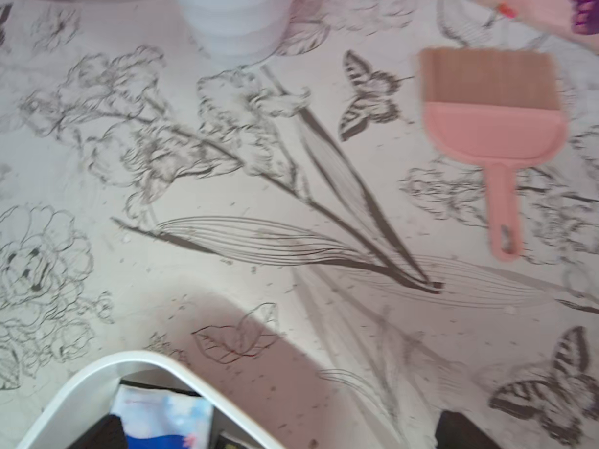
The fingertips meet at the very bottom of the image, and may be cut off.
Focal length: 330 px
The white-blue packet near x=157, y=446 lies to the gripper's left.
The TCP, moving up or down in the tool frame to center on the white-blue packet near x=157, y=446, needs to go 80 mm down.
